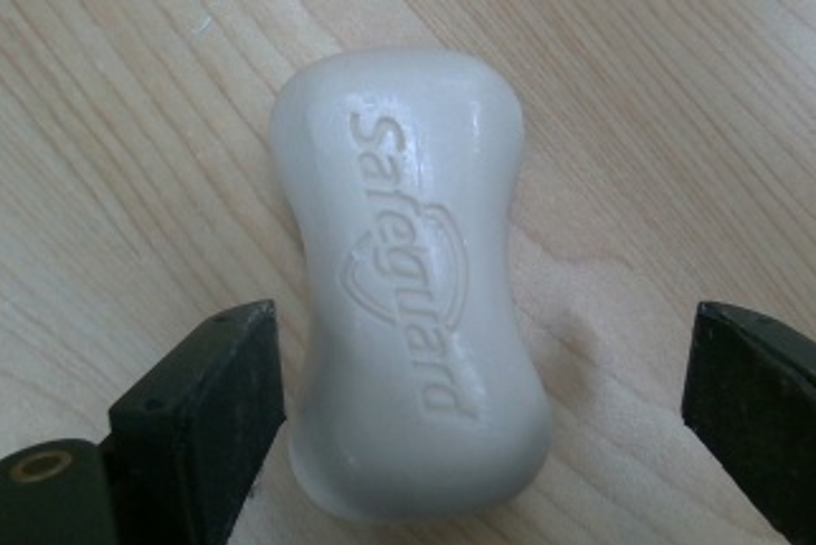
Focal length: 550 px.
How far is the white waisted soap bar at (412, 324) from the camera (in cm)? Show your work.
Physical size ≈ 8.7 cm
Edges: (395, 48), (425, 516)
Apparent size = √((425 − 395)² + (516 − 48)²) = 469 px
Depth = focal length × physical size ÷ apparent size = 550 × 8.7 ÷ 469 = 10.2 cm
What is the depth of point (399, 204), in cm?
9.7
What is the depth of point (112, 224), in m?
0.12
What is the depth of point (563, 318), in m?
0.13
